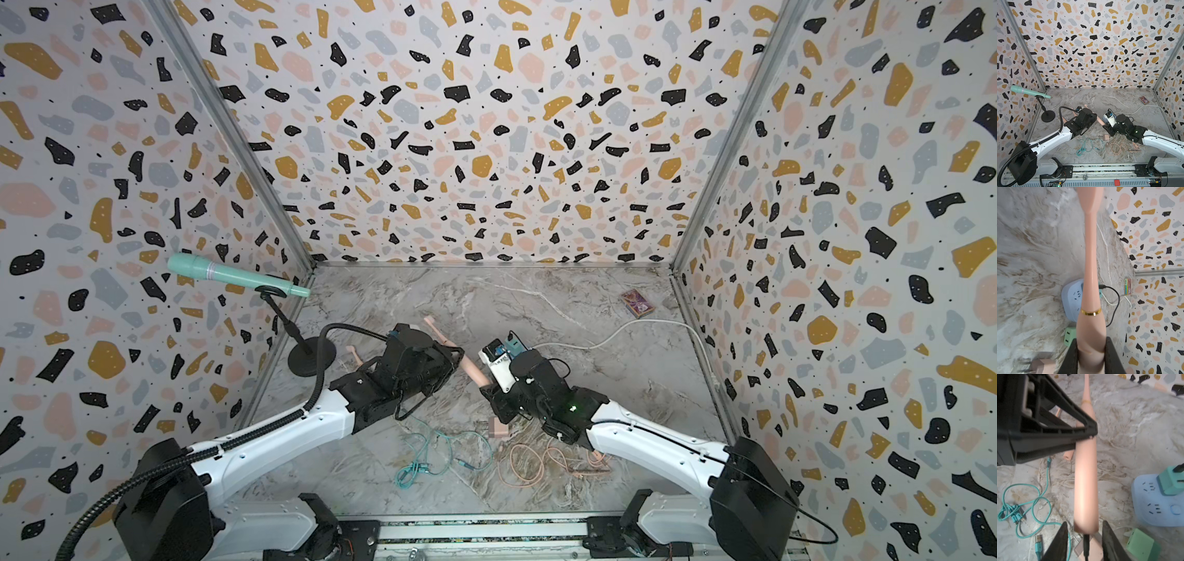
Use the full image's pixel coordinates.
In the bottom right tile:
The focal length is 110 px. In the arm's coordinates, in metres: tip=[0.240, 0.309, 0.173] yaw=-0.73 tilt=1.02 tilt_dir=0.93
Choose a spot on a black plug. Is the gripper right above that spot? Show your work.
Black plug: at (1086, 541)
Going straight down, the gripper lands at: (1086, 527)
Error right in the image: about -0.001 m
Error up in the image: about -0.011 m
Image right, in the arm's axes = (cos(yaw), sin(yaw)) = (cos(-0.73), sin(-0.73)) = (0.745, -0.667)
Image up, in the arm's axes = (-sin(yaw), cos(yaw)) = (0.667, 0.745)
Move = error right * image right + error up * image up = -0.001 * (0.745, -0.667) + (-0.011) * (0.667, 0.745) = (-0.008, -0.008) m
New position = tip + move = (0.240, 0.309) + (-0.008, -0.008) = (0.232, 0.301) m
Distance to move = sqrt((-0.008)^2 + (-0.008)^2) = 0.011 m
Lined up (within 0.02 m)? 0.011 < 0.02, so yes
